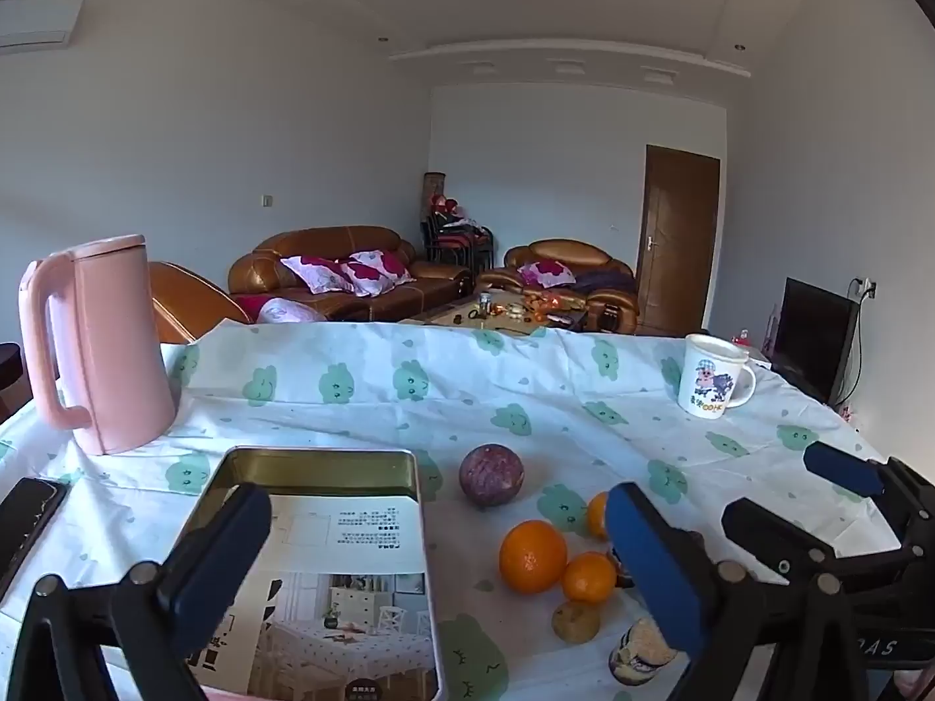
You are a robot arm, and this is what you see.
> Who's farther from the camera here, the pink kettle or the open pink tin?
The pink kettle is further.
> Before the grasp: does the passion fruit fit within a 25 millimetres grip aperture? (yes/no)
no
> How far off is the passion fruit from whoever took this picture?
295 millimetres or so.
